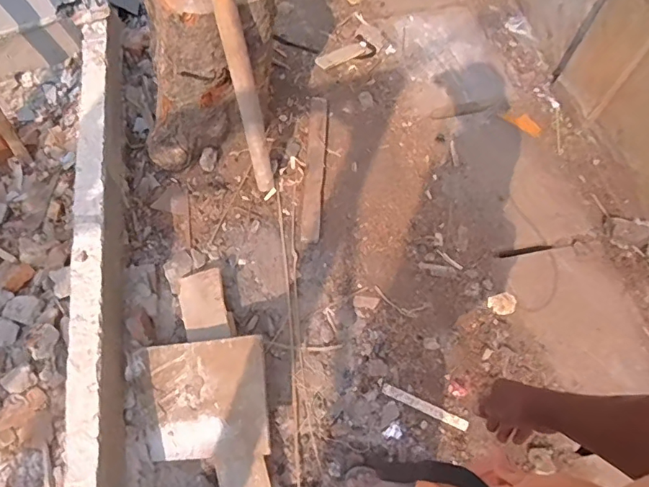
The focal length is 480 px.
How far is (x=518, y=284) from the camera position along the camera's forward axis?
1.537 metres

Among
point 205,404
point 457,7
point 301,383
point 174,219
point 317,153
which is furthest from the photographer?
point 457,7

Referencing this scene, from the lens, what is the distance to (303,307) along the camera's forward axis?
1.396 m

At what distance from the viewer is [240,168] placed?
1.598 meters

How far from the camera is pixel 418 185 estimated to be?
169.0cm

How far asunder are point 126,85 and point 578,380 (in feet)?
5.649

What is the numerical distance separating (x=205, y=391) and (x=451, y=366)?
68.2 cm

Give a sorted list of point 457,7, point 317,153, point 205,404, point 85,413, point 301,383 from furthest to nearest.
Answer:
point 457,7 → point 317,153 → point 301,383 → point 205,404 → point 85,413

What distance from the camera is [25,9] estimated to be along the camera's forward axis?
1.414m

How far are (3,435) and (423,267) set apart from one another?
122.3cm

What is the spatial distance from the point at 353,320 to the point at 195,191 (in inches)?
25.87

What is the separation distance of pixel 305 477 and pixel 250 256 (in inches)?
24.82

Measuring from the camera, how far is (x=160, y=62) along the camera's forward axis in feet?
4.067

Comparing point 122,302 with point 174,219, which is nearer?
point 122,302

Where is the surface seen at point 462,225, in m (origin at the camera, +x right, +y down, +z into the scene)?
(0.460, -0.061, 1.639)

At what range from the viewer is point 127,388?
1.170 metres

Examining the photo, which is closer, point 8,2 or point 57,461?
point 57,461

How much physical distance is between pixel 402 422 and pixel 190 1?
3.892ft

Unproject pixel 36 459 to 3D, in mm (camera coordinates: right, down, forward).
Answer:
(-672, 504, 1067)

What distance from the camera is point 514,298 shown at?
152.0cm

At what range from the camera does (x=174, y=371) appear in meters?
1.175

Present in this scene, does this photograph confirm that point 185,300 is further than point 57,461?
Yes

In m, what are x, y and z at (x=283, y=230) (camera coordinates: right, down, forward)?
(-0.131, -0.042, 1.504)
